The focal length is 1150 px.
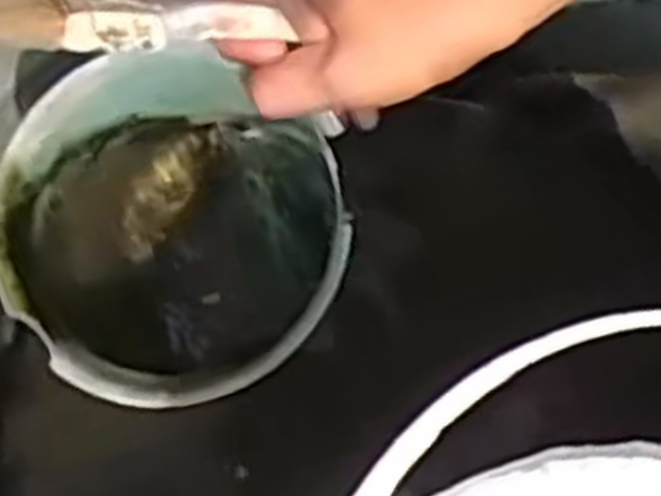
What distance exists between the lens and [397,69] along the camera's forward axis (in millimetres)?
411

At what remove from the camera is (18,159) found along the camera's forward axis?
1.534 ft

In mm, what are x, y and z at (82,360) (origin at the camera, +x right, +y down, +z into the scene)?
(-96, 43, 462)

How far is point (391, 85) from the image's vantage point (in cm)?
41.5

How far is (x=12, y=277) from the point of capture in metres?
0.46

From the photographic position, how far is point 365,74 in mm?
411

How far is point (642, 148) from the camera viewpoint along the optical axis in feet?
2.36

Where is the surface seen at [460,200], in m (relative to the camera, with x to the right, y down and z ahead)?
(0.085, -0.031, 0.753)

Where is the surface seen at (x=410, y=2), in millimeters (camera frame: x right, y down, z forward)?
(28, -86, 397)

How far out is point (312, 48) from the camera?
0.42m

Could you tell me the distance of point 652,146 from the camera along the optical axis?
711 millimetres

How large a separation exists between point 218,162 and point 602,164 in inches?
11.48

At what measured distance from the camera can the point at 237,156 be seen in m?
0.57
